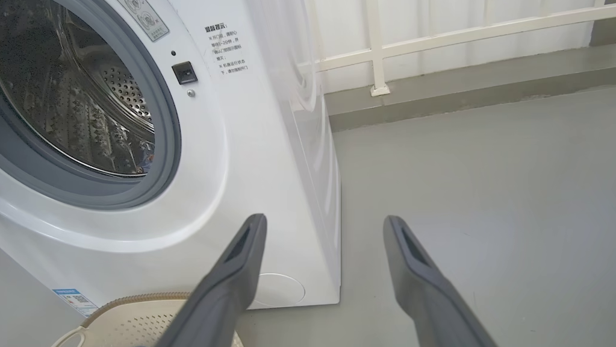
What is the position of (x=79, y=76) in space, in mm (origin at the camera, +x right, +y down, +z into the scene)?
(-470, -200, 603)

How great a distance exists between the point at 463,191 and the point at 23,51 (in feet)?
3.056

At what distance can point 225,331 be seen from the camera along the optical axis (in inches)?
2.60

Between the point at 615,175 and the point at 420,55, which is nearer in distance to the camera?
the point at 615,175

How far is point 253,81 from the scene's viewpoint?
0.311 m

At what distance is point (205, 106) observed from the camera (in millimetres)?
349

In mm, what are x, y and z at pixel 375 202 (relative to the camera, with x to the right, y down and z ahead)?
(176, 77, 765)

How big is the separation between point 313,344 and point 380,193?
1.362ft

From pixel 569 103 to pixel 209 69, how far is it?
113.7 centimetres

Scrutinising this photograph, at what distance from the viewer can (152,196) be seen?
44.0 centimetres

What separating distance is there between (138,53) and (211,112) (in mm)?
96

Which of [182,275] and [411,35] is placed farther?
[411,35]

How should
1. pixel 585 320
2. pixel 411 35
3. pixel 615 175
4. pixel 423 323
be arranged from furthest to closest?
pixel 411 35 → pixel 615 175 → pixel 585 320 → pixel 423 323

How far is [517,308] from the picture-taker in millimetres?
475

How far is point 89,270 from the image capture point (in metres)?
0.531

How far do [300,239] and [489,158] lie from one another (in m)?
0.637

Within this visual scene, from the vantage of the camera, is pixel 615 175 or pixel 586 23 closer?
pixel 615 175

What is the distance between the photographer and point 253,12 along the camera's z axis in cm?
28.2

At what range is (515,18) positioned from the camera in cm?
97.5

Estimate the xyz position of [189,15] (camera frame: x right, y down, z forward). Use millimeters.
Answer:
(-111, -149, 277)

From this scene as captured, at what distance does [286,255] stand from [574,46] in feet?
4.502

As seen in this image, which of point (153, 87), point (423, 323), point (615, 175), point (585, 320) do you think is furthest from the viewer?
point (615, 175)

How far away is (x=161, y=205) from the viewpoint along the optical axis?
45.1 centimetres
